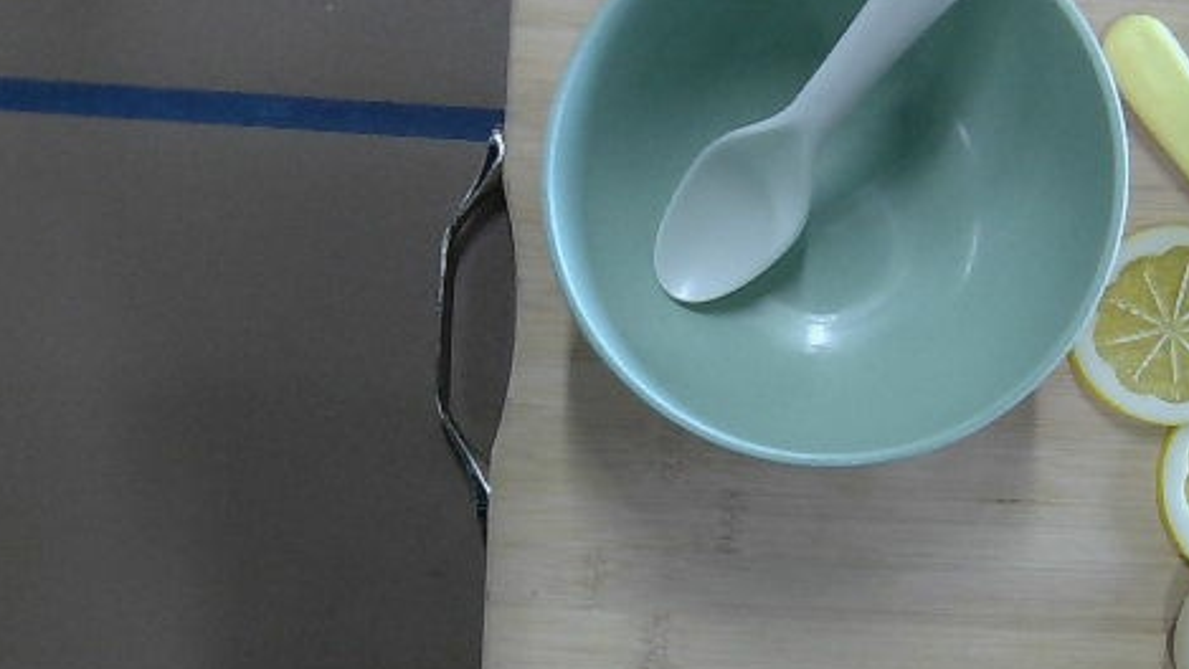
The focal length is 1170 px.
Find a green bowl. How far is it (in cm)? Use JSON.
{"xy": [939, 282], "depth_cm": 31.8}
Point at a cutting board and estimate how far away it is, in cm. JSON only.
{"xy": [979, 591], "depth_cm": 35.0}
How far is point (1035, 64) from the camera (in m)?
0.290
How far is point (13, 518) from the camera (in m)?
0.356
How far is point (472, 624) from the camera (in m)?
0.358
